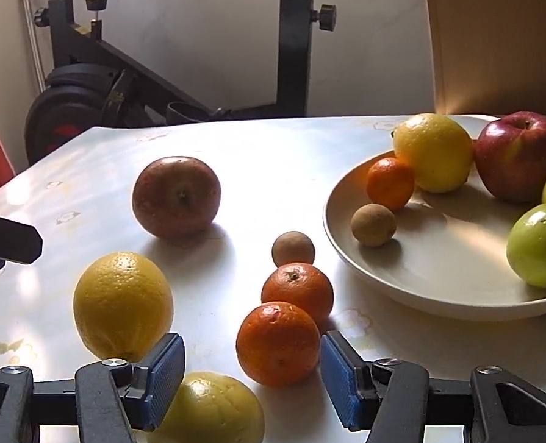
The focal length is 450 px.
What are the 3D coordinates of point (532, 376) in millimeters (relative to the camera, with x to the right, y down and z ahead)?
(118, 69, 174)

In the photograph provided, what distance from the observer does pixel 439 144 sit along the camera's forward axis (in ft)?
0.95

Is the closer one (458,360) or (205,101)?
(458,360)

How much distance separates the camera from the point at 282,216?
33.8 cm

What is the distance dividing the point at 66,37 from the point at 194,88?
401 mm

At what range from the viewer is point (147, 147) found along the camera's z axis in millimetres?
538

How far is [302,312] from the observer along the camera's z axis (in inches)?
7.80

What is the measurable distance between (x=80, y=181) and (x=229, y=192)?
8.08 inches

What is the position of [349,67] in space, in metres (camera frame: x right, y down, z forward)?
(0.190, -0.381, 1.073)

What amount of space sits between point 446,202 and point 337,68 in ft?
2.83

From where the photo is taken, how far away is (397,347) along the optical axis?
8.28 inches

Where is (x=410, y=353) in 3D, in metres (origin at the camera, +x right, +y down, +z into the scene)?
(0.066, 0.062, 0.205)

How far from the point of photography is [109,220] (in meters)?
0.39

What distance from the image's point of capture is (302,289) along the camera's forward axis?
8.68 inches

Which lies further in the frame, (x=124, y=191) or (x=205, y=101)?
(x=205, y=101)

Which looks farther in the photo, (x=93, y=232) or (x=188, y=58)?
(x=188, y=58)

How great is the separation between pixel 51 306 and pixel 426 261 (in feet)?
0.81

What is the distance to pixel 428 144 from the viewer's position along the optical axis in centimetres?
29.4

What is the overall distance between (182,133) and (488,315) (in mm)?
455

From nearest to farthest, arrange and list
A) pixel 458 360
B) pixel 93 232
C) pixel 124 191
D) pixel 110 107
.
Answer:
pixel 458 360 → pixel 93 232 → pixel 124 191 → pixel 110 107

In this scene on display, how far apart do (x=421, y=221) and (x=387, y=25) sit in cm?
86.1

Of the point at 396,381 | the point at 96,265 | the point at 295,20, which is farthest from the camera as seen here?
the point at 295,20

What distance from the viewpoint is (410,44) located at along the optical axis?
3.279 ft
